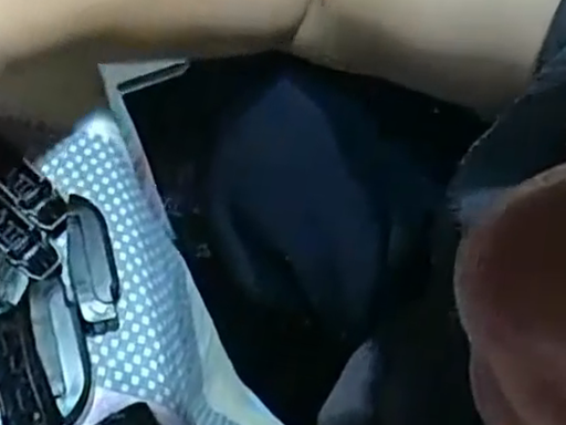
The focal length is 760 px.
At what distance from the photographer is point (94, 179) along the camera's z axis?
0.325 m

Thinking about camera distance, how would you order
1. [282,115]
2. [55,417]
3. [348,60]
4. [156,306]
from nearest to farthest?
1. [55,417]
2. [156,306]
3. [348,60]
4. [282,115]

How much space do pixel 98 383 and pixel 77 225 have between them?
62 millimetres

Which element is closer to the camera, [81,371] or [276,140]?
[81,371]

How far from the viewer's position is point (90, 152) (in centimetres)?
33.1

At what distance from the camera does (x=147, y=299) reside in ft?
1.015

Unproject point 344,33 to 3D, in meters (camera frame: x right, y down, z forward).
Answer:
(0.028, -0.082, 0.346)

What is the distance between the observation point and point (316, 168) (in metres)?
0.425

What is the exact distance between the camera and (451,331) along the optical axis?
0.422 metres

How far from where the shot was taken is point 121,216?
32.1cm

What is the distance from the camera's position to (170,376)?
30.3cm

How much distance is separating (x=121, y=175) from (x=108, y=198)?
0.52 inches

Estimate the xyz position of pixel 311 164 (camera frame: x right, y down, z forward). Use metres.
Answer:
(0.015, -0.027, 0.425)

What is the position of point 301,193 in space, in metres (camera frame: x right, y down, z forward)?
(0.010, -0.011, 0.440)

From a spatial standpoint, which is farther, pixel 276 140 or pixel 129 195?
pixel 276 140

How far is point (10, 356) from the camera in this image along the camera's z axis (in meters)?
0.284

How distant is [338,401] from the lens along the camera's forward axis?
462 mm

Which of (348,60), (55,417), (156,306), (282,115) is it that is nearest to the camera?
(55,417)

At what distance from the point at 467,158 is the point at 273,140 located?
0.433 ft

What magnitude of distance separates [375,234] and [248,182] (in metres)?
0.081

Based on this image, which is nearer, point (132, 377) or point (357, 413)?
point (132, 377)

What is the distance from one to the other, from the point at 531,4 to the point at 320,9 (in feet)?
0.292

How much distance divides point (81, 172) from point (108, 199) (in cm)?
1.8
